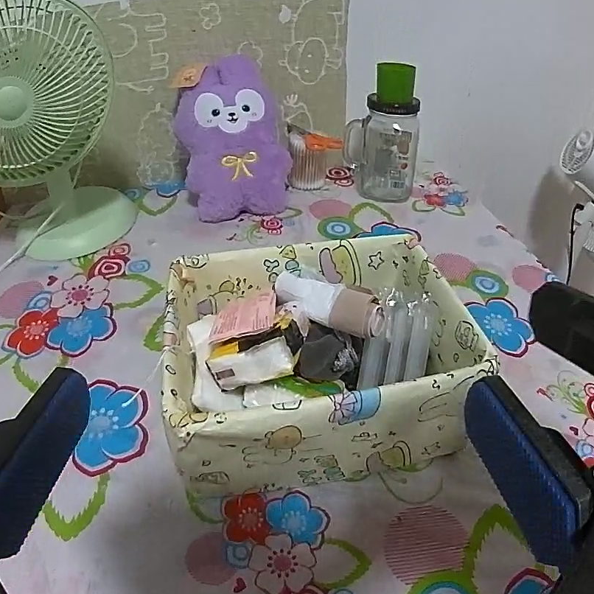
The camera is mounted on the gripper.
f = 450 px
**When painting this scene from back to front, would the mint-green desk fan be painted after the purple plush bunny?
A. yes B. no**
A

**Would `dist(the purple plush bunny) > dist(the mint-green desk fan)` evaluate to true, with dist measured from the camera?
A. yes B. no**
A

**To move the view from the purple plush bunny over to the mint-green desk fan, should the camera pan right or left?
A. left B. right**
A

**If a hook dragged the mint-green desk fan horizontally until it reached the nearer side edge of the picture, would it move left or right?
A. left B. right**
A

